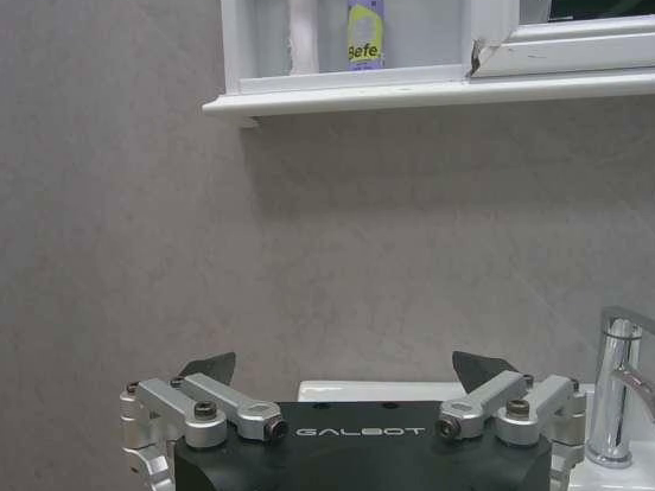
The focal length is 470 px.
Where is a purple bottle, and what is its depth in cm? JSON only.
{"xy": [364, 4], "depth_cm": 53.9}
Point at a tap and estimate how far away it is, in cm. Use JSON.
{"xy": [621, 381], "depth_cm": 53.7}
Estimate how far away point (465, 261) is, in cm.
63.4
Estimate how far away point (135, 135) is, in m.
0.676
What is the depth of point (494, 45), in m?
0.487
